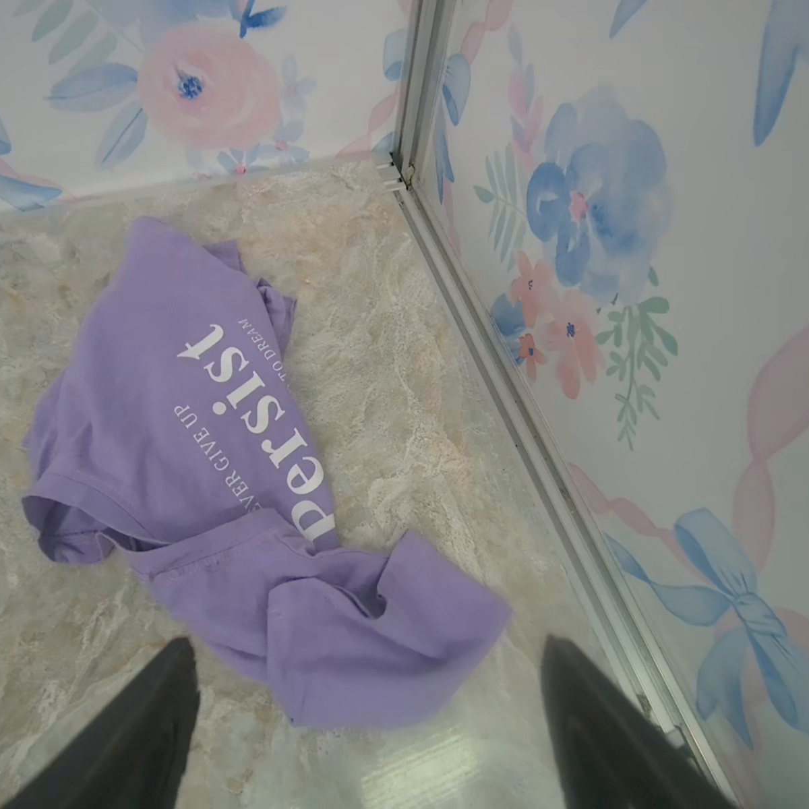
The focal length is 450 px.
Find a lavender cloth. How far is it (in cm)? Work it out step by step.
Position in the image: (176, 467)
Edges: (72, 354), (496, 638)
Apparent size = √((496 - 72)² + (638 - 354)²) = 510 px
Real size ≈ 39.6 cm
Distance from the camera = focal length × real size / apparent size = 450 × 39.6 / 510 = 34.9 cm
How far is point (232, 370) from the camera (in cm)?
39.0
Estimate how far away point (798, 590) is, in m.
0.275
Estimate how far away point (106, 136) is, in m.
0.484
